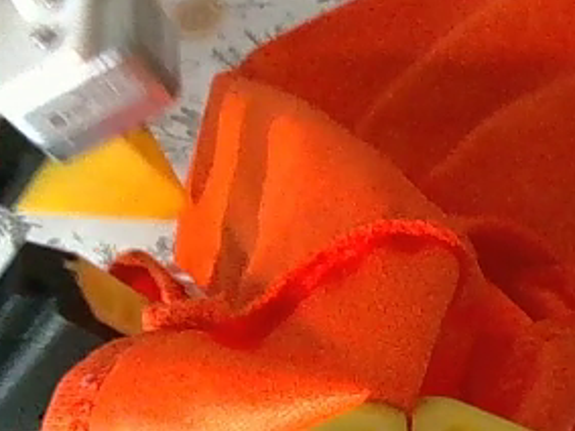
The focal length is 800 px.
Q: I'm trying to figure out if the surface at (114, 59) or the surface at (5, 240) is closer to the camera. Which?
[1] the surface at (5, 240) [2] the surface at (114, 59)
A: [2] the surface at (114, 59)
Q: Please determine how far apart the surface at (183, 35) and the surface at (370, 5) are.
[1] 19.1 centimeters [2] 10.5 centimeters
A: [2] 10.5 centimeters
Q: How far is the surface at (212, 13) from the surface at (114, 59)?
[1] 48.8 centimeters [2] 10.4 centimeters [3] 4.8 centimeters [4] 22.6 centimeters
A: [4] 22.6 centimeters
Q: Compute the depth of the surface at (183, 35) in camera coordinates.
[1] 42.2 centimeters [2] 80.8 centimeters
A: [1] 42.2 centimeters
